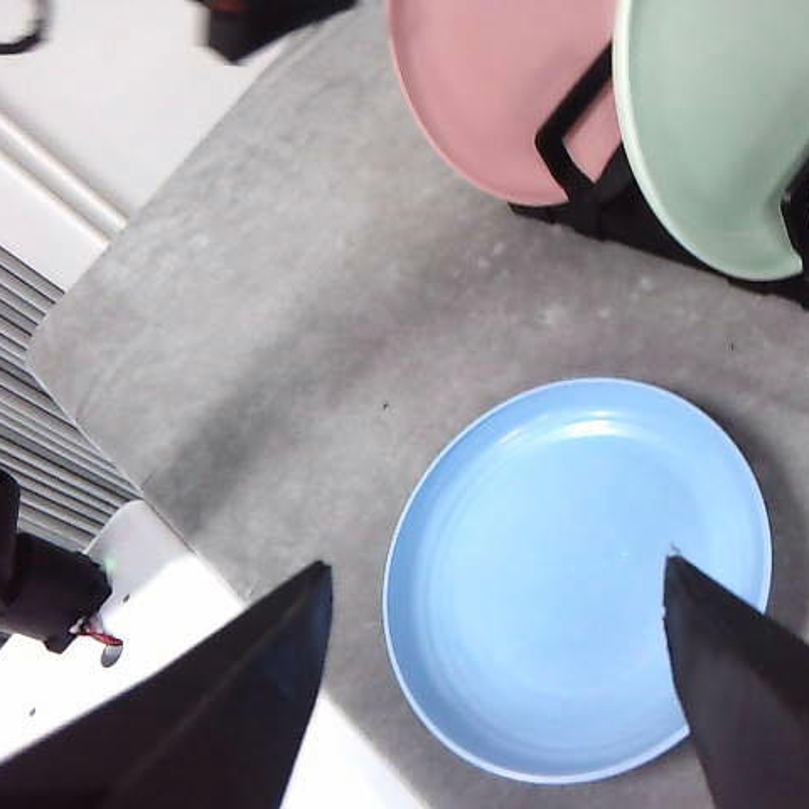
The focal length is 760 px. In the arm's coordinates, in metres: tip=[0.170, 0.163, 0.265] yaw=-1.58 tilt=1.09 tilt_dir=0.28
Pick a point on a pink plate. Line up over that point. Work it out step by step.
Pink plate: pixel (491, 83)
Where the gripper would land: below the picture
Error right in the picture ≈ -0.073 m
Error up in the picture ≈ 0.401 m
Picture right, in the arm's axes = (cos(yaw), sin(yaw)) = (cos(-1.58), sin(-1.58)) = (-0.009, -1.000)
Picture up, in the arm's axes = (-sin(yaw), cos(yaw)) = (1.000, -0.009)
Move = error right · picture right + error up · picture up = -0.073 · (-0.009, -1.000) + 0.401 · (1.000, -0.009) = (0.402, 0.069) m
New position = tip + move = (0.170, 0.163) + (0.402, 0.069) = (0.572, 0.232) m
Distance to move = √(0.402² + 0.069²) = 0.408 m
Lined up to begin with (within 0.02 m)? 0.408 ≥ 0.02, so no
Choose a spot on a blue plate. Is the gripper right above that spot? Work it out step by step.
Blue plate: pixel (578, 573)
Where the gripper would land: below the picture
Error right in the picture ≈ -0.076 m
Error up in the picture ≈ 0.110 m
Picture right, in the arm's axes = (cos(yaw), sin(yaw)) = (cos(-1.58), sin(-1.58)) = (-0.009, -1.000)
Picture up, in the arm's axes = (-sin(yaw), cos(yaw)) = (1.000, -0.009)
Move = error right · picture right + error up · picture up = -0.076 · (-0.009, -1.000) + 0.110 · (1.000, -0.009) = (0.111, 0.075) m
New position = tip + move = (0.170, 0.163) + (0.111, 0.075) = (0.281, 0.238) m
Distance to move = √(0.111² + 0.075²) = 0.134 m
Lined up (within 0.02 m)? 0.134 ≥ 0.02, so no
